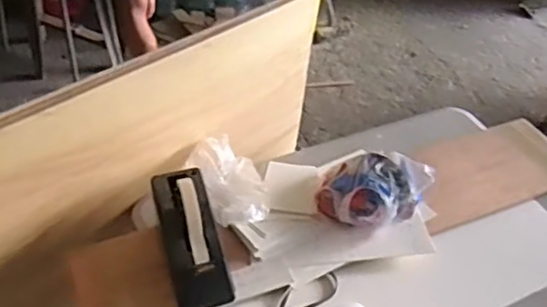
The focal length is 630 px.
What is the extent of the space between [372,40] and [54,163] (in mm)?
2129

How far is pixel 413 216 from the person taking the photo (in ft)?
3.369

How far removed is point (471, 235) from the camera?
40.19 inches

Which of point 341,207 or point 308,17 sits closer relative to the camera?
point 341,207

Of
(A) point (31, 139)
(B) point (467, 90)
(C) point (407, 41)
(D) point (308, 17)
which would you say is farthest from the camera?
(C) point (407, 41)

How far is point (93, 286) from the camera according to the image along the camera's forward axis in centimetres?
93.9

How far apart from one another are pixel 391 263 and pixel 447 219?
0.455 ft

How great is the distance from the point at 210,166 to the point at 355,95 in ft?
5.291

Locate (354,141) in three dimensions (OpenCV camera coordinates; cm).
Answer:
(15.5, -2.3, 119.4)

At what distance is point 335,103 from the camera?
8.148 feet

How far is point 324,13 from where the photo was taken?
2.853 meters

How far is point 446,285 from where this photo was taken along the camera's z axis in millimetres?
955

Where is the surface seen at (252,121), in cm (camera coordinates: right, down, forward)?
(-4.0, -6.1, 119.9)

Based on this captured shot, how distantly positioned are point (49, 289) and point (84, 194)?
0.623 feet

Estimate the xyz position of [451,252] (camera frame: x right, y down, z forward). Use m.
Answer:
(0.280, 0.155, 0.991)

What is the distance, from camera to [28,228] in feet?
3.063

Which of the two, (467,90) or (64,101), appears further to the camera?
(467,90)

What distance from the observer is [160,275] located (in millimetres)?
909

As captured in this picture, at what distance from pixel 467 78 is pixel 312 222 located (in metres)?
1.839

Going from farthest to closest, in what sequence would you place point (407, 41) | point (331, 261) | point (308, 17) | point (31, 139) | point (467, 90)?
point (407, 41) → point (467, 90) → point (308, 17) → point (331, 261) → point (31, 139)

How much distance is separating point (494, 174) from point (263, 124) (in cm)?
44.3

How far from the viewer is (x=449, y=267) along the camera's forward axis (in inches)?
38.25

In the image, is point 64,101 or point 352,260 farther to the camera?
point 352,260
